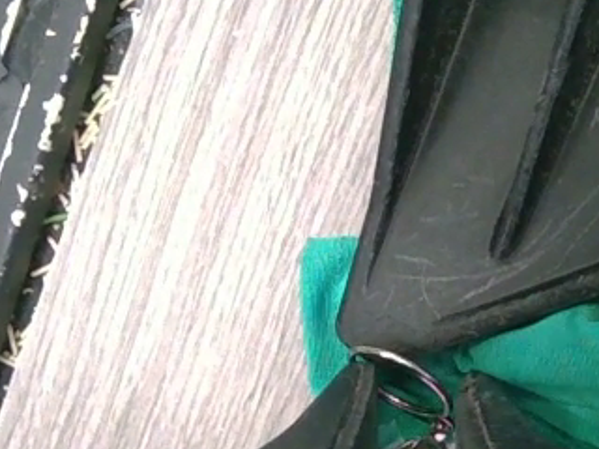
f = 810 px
> Does the point at <573, 352> fall at a range of less than 3.4 in from the camera?
No.
> Distance from camera to the point at <45, 414>: does it exceed 5 in?
Yes.
> Report the depth value at the point at <598, 111>. Report lengths in inches.
4.3
> What's the z-distance of the point at <541, 219> from the camera? Report lengths in inches.
4.7
